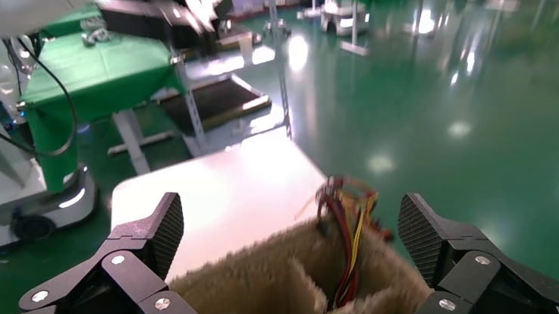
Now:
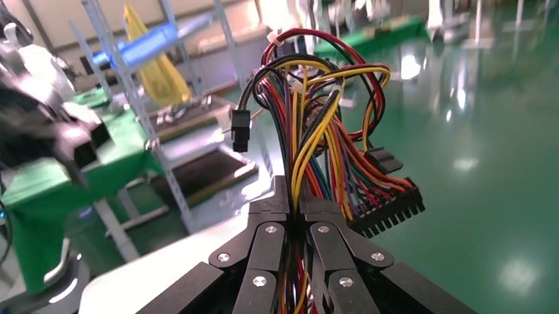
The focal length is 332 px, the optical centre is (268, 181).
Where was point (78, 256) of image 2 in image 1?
[84, 168]
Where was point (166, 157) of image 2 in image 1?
[187, 76]
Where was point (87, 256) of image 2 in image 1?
[92, 170]
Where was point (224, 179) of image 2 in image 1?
[236, 108]
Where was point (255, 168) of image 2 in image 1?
[269, 102]
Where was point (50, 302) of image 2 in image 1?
[60, 206]
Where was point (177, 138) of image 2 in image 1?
[196, 59]
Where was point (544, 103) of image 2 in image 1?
[553, 77]
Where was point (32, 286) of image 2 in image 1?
[52, 185]
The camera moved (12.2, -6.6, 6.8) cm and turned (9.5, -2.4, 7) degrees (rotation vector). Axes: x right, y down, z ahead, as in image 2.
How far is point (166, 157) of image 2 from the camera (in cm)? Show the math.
In image 1: (187, 76)
Lens distortion: small
Corrected for the turn = (187, 76) rotated by (-9.5, 2.4, -7) degrees = (196, 144)
Parallax in x = 196 - 166 = 30 px
Pixels from centre = 196 - 268 = -72 px
Depth = (focal length * move right - pixels from centre * move ahead) / parallax = (332 * 12.2 - (-72) * 6.8) / 30 = (4050.4 - (-489.6)) / 30 = 4540 / 30 = 151.3 cm
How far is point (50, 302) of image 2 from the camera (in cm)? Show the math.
In image 1: (60, 206)
Lens distortion: small
Corrected for the turn = (60, 206) rotated by (-9.5, 2.4, -7) degrees = (80, 286)
Parallax in x = 80 - 50 = 30 px
Pixels from centre = 80 - 268 = -188 px
Depth = (focal length * move right - pixels from centre * move ahead) / parallax = (332 * 12.2 - (-188) * 6.8) / 30 = (4050.4 - (-1278.4)) / 30 = 5328.8 / 30 = 177.6 cm
